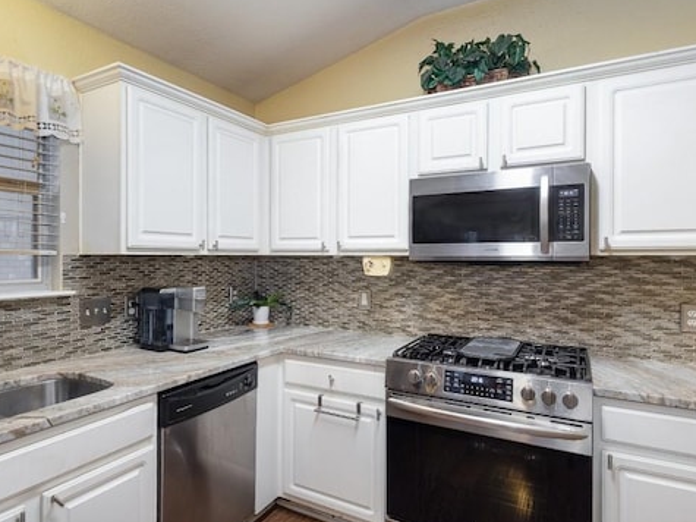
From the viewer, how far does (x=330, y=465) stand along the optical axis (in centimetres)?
220

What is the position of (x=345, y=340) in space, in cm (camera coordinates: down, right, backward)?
(45, -2, -251)

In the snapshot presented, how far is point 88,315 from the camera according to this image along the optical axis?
6.60ft

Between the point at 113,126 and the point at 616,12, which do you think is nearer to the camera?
the point at 113,126

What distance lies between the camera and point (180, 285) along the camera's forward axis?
8.33 ft

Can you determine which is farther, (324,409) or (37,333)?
(324,409)

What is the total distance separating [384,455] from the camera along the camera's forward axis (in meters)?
2.08

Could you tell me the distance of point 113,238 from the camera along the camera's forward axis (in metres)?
1.85

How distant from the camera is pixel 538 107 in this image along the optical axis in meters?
2.13

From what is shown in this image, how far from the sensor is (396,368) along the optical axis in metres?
2.01

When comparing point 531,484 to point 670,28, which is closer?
point 531,484

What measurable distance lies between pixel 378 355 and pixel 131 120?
1556mm

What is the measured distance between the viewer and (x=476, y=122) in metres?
2.24

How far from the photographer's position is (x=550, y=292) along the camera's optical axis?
2418 millimetres

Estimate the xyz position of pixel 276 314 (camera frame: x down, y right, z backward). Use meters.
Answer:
(0.38, -0.51, -3.10)

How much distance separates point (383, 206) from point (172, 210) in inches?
43.4

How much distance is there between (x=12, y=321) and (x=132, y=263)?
638 mm

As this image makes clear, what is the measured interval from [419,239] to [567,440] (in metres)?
1.06

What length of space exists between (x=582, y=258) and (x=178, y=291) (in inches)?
72.3

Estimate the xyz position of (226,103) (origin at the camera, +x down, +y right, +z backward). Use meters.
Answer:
(-1.05, -0.82, -2.91)

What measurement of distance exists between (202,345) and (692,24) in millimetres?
2738
